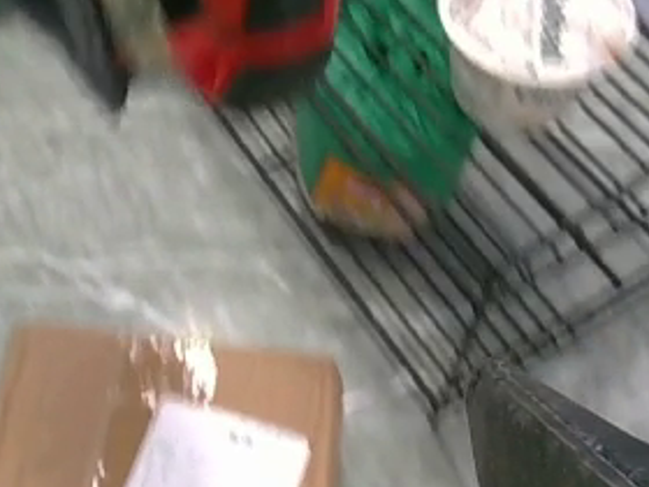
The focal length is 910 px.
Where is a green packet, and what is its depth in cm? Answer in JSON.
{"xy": [374, 124], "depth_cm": 50.6}
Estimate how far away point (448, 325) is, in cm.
57.7
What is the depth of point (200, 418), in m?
0.443
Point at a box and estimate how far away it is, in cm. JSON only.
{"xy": [205, 390], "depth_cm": 45.1}
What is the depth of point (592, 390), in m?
0.552
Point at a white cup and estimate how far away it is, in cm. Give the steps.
Pixel: (536, 22)
Endpoints: (448, 47), (633, 12)
Apparent span = √((633 − 448)² + (47 − 12)²) = 188 px
Real span ≈ 9.3 cm
Depth = focal length × real span ÷ apparent span = 910 × 9.3 ÷ 188 = 45.0 cm
